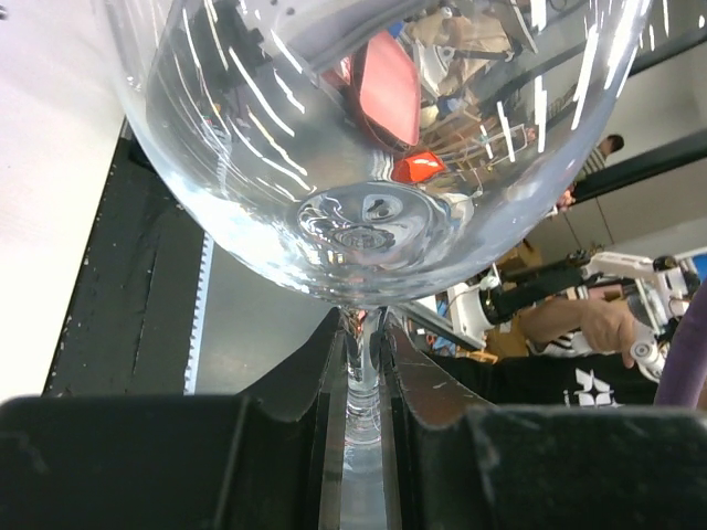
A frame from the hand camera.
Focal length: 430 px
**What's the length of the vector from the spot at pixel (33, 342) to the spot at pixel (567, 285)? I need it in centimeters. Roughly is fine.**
about 92 cm

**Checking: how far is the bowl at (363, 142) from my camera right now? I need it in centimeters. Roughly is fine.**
about 9 cm

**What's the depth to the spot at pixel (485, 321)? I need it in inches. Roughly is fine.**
about 40 in

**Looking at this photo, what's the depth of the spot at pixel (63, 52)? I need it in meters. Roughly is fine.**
about 0.43 m

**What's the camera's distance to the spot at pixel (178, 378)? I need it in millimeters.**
about 412 mm

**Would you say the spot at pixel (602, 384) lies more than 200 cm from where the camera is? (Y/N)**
N

